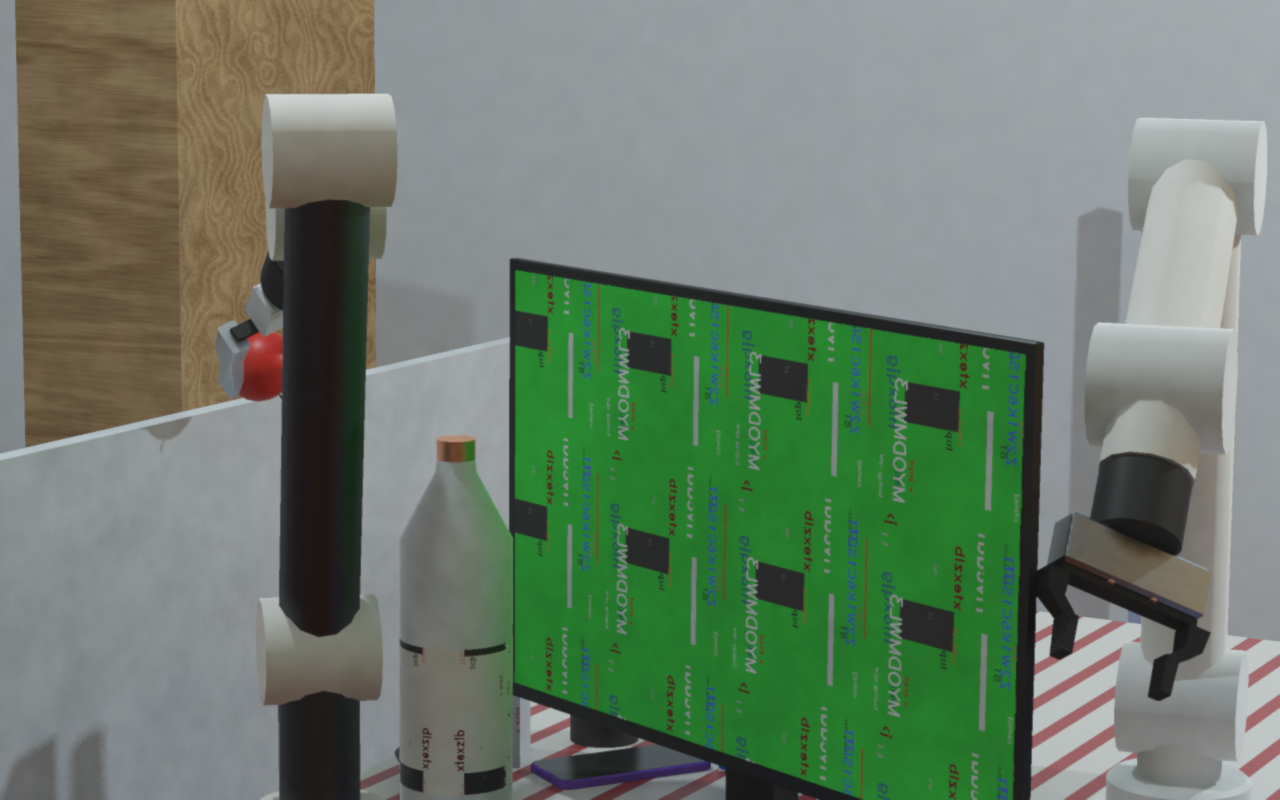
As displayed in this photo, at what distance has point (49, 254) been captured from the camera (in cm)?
369.1

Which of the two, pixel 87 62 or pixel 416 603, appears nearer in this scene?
pixel 416 603

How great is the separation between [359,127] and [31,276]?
162.5 cm

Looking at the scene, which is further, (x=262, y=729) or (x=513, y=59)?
(x=513, y=59)

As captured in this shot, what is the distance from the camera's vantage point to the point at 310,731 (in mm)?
2335

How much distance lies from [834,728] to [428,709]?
0.335m

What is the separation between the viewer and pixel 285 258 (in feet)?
7.302

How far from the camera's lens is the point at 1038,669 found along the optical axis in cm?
295.2

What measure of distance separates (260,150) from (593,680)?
4.696 feet

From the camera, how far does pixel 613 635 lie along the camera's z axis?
2426 millimetres

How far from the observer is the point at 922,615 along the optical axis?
7.054 ft

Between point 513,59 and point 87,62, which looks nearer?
point 87,62

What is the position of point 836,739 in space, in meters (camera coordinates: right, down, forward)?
(0.142, 0.245, 2.233)

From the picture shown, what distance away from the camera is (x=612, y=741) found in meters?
2.667

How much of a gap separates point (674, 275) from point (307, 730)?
2.618 metres

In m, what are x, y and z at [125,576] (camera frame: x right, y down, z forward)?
(-0.447, 0.153, 2.693)

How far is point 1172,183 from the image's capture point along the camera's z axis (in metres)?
2.321

